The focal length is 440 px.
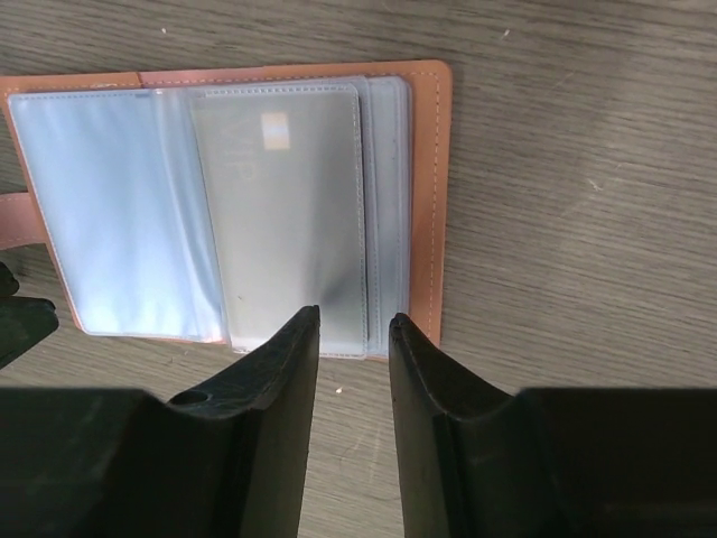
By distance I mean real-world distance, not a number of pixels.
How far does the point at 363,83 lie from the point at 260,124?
0.03m

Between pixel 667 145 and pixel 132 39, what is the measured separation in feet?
0.55

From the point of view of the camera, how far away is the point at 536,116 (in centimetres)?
12.8

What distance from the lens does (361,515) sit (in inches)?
8.36

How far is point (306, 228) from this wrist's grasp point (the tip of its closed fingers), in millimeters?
35

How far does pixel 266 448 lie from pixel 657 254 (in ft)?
0.44

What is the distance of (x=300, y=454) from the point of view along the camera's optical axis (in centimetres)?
10.5

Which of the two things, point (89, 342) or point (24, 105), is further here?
point (89, 342)

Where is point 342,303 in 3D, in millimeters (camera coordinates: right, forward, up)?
(-6, 154, -12)

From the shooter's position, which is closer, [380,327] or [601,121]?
[601,121]

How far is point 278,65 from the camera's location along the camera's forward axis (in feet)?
0.45

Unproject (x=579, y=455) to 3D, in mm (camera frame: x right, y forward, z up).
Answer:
(16, 31, -13)

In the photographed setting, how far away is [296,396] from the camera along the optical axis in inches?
3.70

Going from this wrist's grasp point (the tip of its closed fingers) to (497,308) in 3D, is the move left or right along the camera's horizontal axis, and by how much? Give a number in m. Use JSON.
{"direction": "right", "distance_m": 0.052}

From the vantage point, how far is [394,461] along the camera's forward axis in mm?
194

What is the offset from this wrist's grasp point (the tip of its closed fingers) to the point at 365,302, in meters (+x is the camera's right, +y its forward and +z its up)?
(0.005, 0.003, 0.006)

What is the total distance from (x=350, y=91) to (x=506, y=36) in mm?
46

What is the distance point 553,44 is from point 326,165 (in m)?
0.07

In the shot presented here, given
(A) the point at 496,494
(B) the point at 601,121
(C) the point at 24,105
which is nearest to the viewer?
(A) the point at 496,494

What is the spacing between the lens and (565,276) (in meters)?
0.15

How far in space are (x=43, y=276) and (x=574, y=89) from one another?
0.717 feet

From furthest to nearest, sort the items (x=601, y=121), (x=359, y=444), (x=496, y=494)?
(x=359, y=444) > (x=601, y=121) > (x=496, y=494)

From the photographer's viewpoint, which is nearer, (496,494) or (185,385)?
(496,494)

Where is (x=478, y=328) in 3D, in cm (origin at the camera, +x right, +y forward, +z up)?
(4.3, 16.0, -2.2)

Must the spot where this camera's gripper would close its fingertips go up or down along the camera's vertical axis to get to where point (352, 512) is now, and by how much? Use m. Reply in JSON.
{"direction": "down", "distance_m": 0.101}

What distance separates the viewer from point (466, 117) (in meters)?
0.13

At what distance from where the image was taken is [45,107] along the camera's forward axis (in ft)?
0.49
